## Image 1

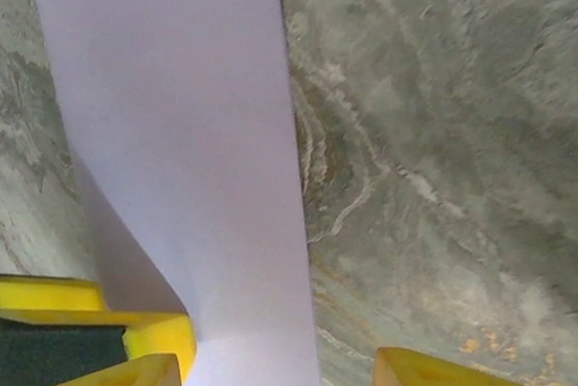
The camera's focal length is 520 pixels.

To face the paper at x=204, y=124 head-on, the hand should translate 2.1 cm to the left and 1.8 cm up.
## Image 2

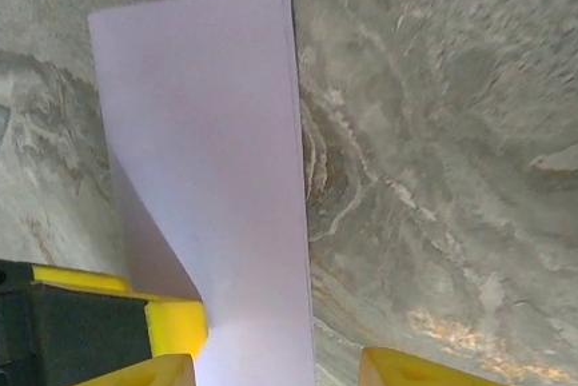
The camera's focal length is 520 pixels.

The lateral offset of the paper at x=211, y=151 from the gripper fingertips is 2.3 cm to the left.
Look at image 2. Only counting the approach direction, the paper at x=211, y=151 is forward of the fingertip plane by 11.0 cm.
